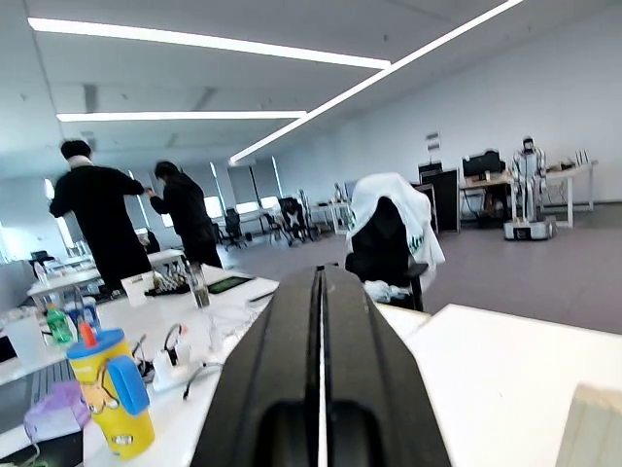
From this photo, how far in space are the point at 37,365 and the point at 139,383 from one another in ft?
2.213

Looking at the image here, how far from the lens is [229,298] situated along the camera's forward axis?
3.827 feet

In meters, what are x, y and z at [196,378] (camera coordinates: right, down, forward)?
(-0.270, 0.277, 0.662)

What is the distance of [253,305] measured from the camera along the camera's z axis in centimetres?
104.3

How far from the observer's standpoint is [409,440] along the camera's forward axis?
4.8cm

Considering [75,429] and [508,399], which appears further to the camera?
[75,429]

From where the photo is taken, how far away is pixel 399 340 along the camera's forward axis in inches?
2.55

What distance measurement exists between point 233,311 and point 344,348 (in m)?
1.011

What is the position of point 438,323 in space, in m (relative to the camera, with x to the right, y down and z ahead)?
(0.290, 0.164, 0.706)

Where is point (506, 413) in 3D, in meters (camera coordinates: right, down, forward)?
(0.274, 0.229, 0.428)

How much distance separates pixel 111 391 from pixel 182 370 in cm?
21.4

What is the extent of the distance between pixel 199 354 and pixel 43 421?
30.2 cm

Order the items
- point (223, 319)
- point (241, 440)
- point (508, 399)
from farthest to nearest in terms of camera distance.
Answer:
point (223, 319) > point (508, 399) > point (241, 440)

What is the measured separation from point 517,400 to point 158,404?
64.8cm

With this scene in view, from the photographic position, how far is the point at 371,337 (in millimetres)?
64

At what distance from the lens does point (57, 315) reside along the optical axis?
107.3 centimetres

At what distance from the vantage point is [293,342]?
0.063m

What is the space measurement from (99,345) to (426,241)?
1561mm

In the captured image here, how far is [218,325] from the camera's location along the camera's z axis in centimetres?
91.9

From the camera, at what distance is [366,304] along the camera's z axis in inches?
2.87

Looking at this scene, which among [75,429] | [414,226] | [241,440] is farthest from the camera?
[414,226]

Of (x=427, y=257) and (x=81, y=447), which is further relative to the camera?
(x=427, y=257)
